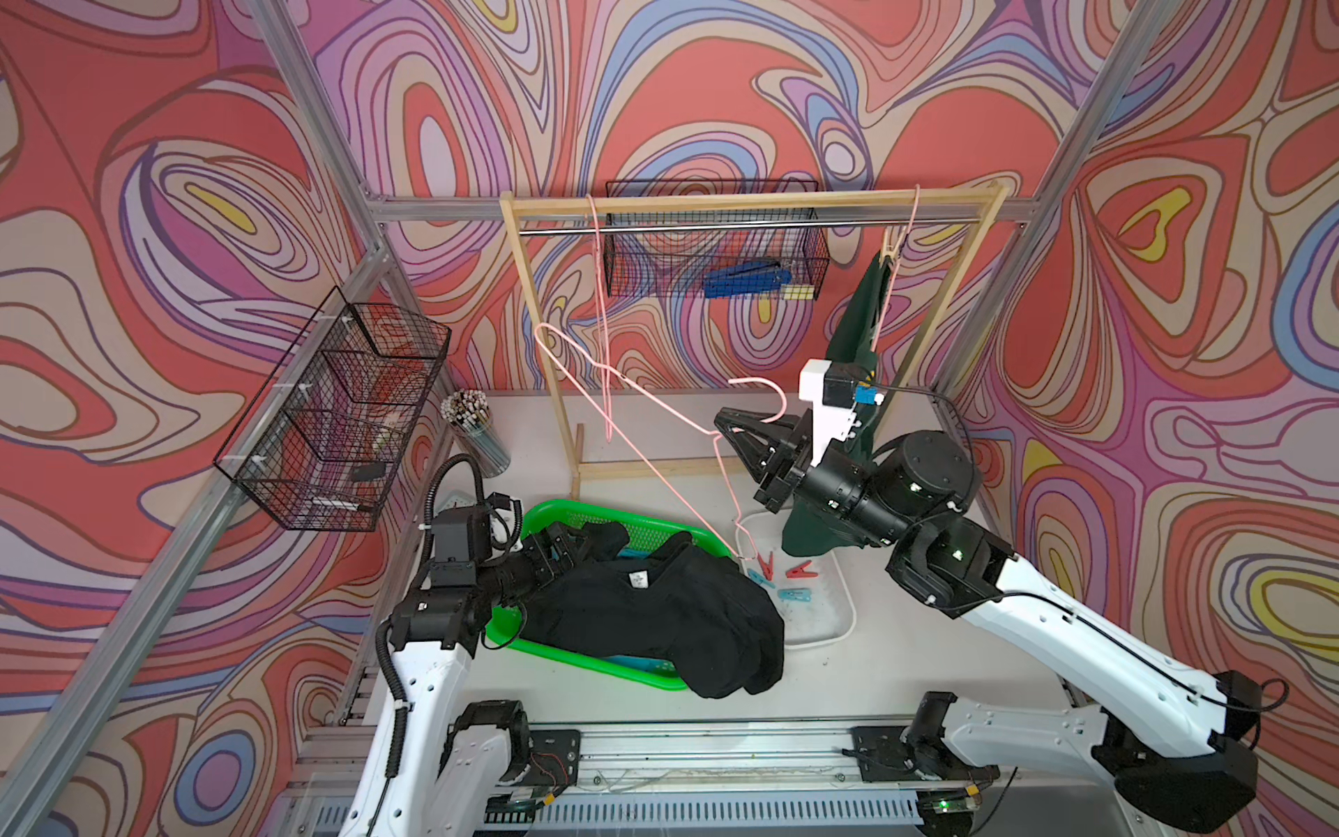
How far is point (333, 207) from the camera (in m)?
0.844
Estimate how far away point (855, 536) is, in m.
0.504
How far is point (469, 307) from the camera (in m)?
1.088
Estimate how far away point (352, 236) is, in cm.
89.3
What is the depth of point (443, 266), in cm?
100.9
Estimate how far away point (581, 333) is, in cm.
114.6
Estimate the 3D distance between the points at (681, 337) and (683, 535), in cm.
49.1
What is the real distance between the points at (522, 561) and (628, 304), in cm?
63.0
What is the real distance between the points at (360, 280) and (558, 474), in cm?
49.8
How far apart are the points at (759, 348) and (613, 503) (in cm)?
49.2
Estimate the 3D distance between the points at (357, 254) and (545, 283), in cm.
33.0
